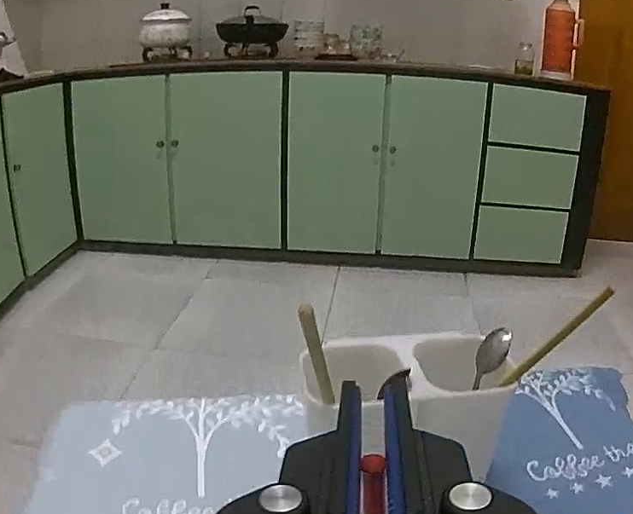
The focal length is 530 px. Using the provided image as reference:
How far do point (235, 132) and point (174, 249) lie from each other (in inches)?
22.27

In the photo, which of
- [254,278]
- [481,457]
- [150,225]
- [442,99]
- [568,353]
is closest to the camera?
[481,457]

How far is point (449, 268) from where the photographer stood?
2007 mm

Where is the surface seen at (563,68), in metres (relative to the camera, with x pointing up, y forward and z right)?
(0.737, 1.766, 0.939)

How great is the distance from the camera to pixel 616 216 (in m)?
2.35

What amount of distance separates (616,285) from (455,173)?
0.84m

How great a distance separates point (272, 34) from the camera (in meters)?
1.98

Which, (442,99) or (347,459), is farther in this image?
(442,99)

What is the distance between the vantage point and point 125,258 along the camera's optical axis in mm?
2108

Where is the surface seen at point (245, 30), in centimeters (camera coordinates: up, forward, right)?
(89.5, 192.7, -29.7)

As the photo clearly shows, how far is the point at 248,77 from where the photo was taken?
5.974 ft

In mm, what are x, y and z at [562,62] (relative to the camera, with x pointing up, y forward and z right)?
(757, 1753, 931)

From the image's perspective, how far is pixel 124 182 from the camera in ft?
6.71

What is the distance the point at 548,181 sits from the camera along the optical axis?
71.17 inches

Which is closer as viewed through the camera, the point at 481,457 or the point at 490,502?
the point at 490,502

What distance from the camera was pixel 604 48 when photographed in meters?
2.05

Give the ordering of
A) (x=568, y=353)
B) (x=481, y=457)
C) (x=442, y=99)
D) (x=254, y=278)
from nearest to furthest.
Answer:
1. (x=481, y=457)
2. (x=568, y=353)
3. (x=442, y=99)
4. (x=254, y=278)

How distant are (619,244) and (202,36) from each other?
2.30 metres

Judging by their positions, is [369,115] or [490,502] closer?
[490,502]

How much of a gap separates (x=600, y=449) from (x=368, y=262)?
164.0 centimetres

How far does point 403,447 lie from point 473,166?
6.118 ft

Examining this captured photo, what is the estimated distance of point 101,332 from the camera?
61.57 inches

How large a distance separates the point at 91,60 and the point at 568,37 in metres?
2.23
